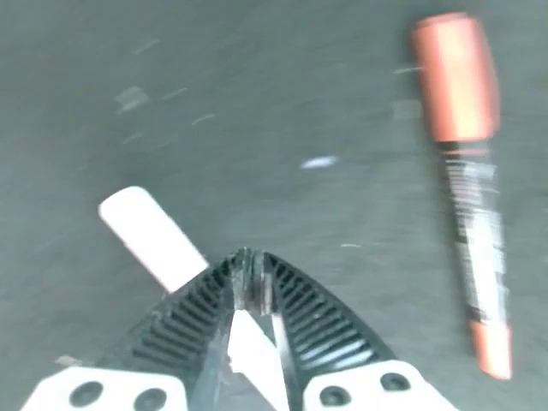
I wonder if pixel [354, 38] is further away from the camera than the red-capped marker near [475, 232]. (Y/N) N
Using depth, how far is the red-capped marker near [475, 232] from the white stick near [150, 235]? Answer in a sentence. The vector from the red-capped marker near [475, 232] to the white stick near [150, 235] has a length of 12.9 centimetres.
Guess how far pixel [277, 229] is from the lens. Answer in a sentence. Pixel [277, 229] is at a depth of 15.0 centimetres.
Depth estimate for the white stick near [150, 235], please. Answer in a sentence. The white stick near [150, 235] lies at roughly 14.4 centimetres from the camera.
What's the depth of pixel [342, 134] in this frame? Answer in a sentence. The depth of pixel [342, 134] is 14.2 centimetres.
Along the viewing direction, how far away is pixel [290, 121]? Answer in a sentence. Measured from the camera, pixel [290, 121] is 13.9 centimetres away.
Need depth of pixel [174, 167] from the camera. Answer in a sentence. From where the picture was taken, pixel [174, 167] is about 13.9 centimetres away.
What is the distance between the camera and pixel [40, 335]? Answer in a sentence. Pixel [40, 335] is at a depth of 14.9 centimetres.
